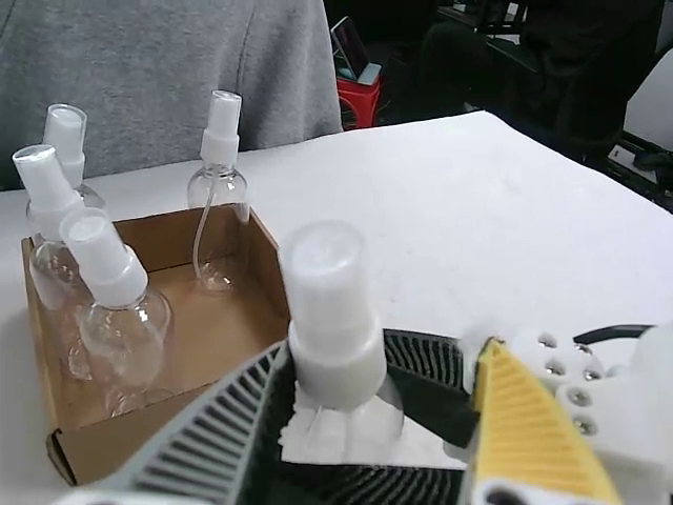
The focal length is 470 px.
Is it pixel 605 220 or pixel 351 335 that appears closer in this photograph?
pixel 351 335

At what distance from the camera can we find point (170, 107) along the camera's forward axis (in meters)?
0.48

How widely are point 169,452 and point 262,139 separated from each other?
518 millimetres

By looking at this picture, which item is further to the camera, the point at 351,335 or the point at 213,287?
the point at 213,287

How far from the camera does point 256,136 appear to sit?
0.57 m

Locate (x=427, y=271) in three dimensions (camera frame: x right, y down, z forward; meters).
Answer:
(0.081, 0.017, 0.429)

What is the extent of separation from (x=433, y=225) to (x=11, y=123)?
403 mm

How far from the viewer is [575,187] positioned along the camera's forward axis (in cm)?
59.2

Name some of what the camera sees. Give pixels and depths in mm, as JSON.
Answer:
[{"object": "bottle", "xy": [331, 327], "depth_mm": 107}]

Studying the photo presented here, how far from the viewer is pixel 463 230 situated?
0.49m

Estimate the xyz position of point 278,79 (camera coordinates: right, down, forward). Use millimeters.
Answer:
(-68, -196, 538)

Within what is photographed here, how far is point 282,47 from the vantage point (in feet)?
1.72

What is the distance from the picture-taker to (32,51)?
0.39 m

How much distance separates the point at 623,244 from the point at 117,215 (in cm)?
50.9

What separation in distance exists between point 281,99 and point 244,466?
518 millimetres

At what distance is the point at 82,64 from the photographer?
1.362ft

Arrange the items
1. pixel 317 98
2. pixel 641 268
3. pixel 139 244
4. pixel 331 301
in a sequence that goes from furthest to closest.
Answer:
pixel 317 98
pixel 641 268
pixel 139 244
pixel 331 301

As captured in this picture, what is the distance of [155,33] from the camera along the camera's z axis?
17.01 inches
